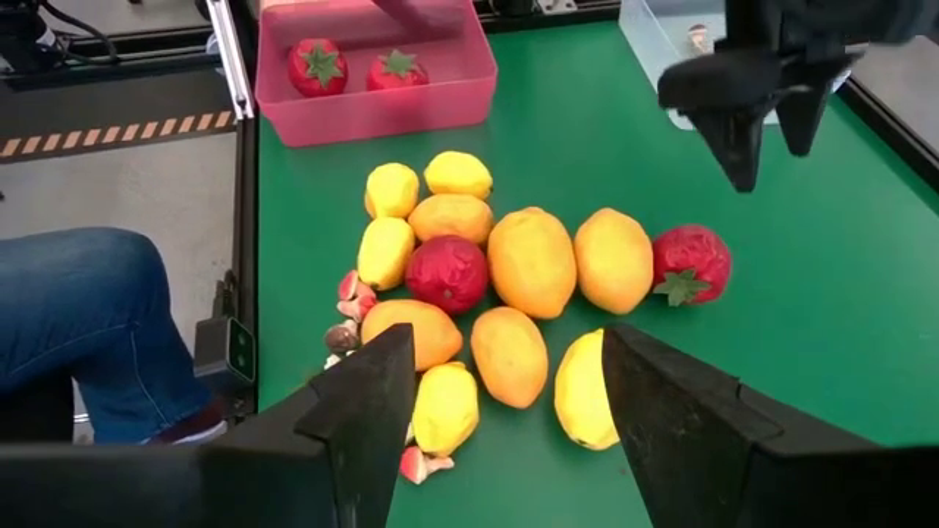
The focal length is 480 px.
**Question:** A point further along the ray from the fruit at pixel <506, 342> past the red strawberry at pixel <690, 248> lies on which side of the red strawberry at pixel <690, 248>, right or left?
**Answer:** Right

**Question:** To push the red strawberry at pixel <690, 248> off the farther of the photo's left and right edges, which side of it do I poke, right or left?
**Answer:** Right

